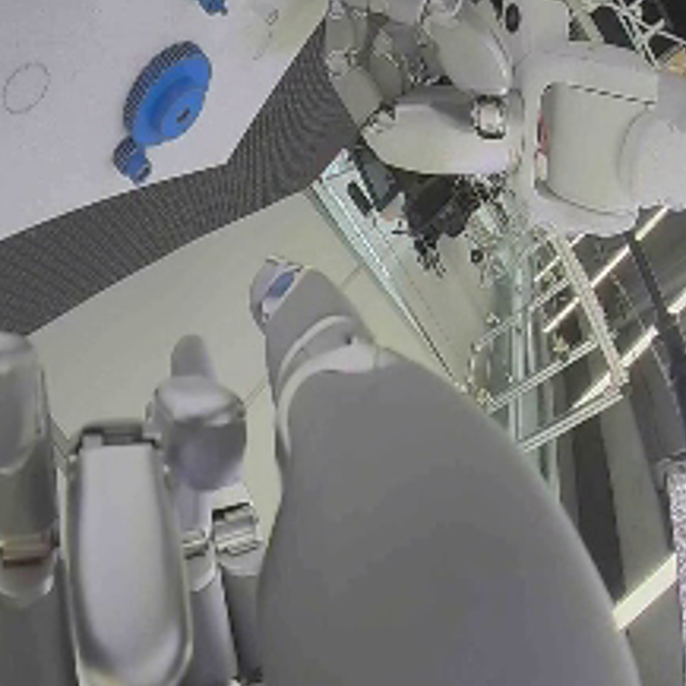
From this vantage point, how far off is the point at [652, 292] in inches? 25.3
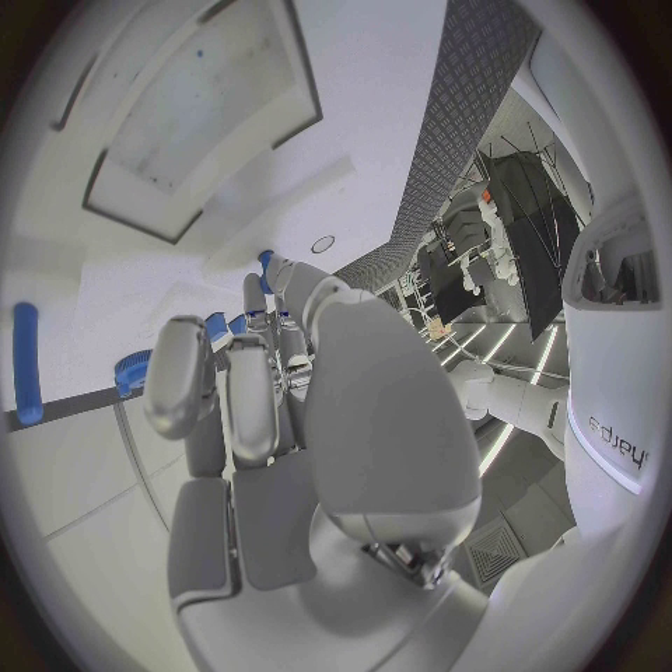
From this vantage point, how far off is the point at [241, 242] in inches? 4.2
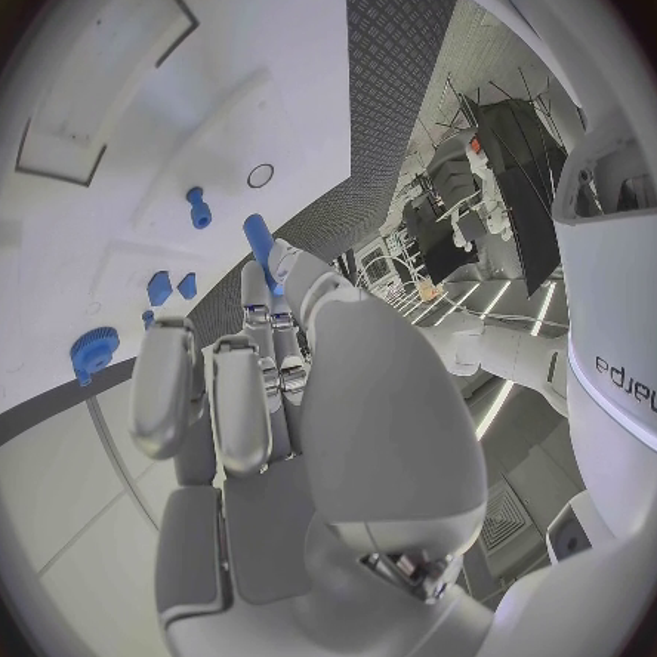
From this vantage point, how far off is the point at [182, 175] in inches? 3.5
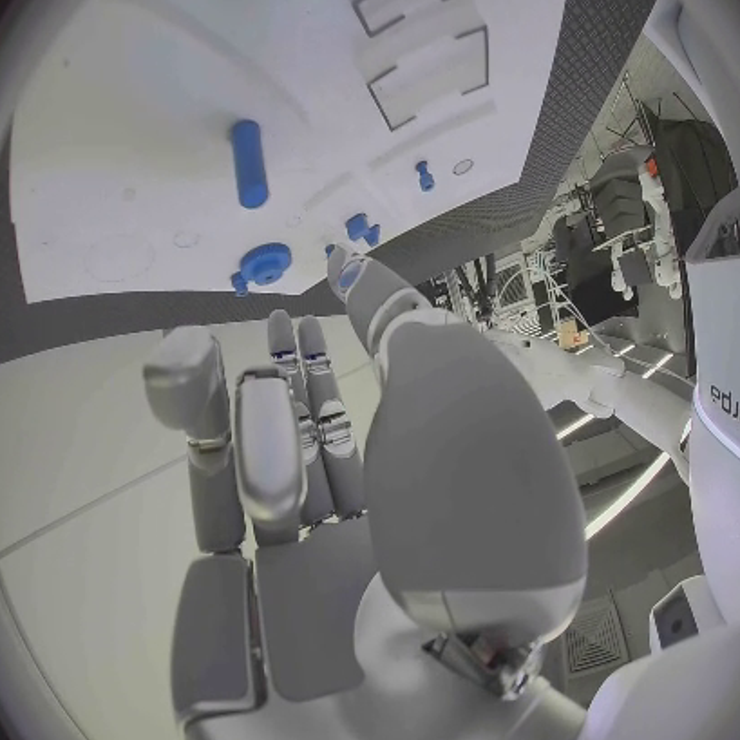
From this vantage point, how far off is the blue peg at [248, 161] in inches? 4.0
